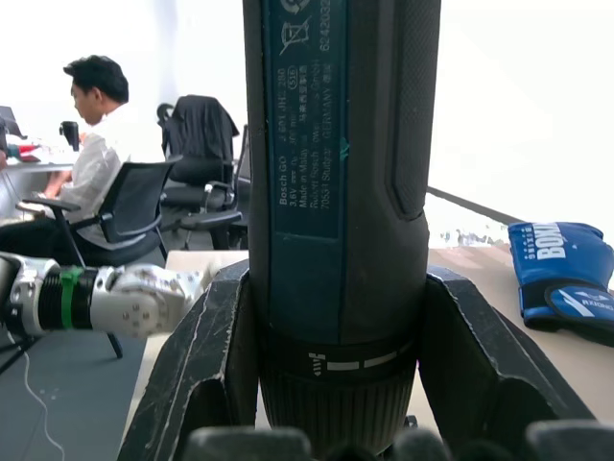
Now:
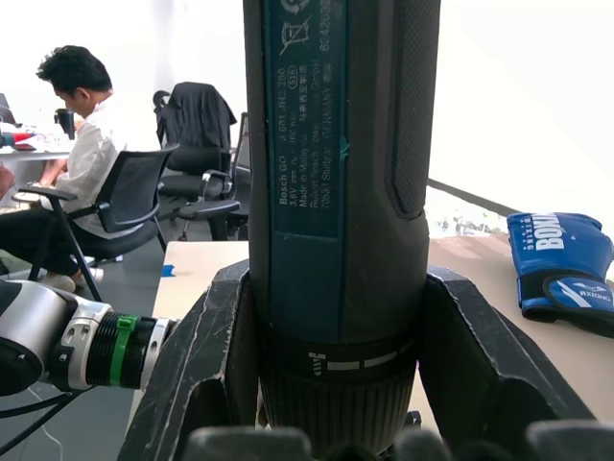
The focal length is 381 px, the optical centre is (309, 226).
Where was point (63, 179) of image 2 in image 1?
[67, 187]
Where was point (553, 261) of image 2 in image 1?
[554, 270]
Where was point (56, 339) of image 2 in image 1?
moved
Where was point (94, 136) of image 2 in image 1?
[99, 146]
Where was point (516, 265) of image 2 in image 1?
[518, 274]
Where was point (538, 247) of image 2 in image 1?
[540, 256]
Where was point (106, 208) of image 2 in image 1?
[108, 219]
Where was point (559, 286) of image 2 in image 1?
[561, 295]
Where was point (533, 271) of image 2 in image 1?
[535, 280]
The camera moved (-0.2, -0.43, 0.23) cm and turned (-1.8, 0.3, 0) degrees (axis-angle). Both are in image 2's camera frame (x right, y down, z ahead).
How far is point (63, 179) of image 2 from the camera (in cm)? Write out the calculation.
Match in image 1: (67, 187)
Lens distortion: small
Corrected for the turn = (67, 187) rotated by (1.8, -0.3, 0) degrees = (63, 175)
Shift in y = 175 - 179 = -4 px, too small to triangulate
Depth by eye ≈ 149.1 cm
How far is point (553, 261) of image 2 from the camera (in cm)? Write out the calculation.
Match in image 1: (554, 270)
Lens distortion: small
Corrected for the turn = (554, 270) rotated by (1.8, -0.3, 0) degrees = (550, 258)
Shift in x = 550 - 553 = -3 px, too small to triangulate
Depth by eye ≈ 59.3 cm
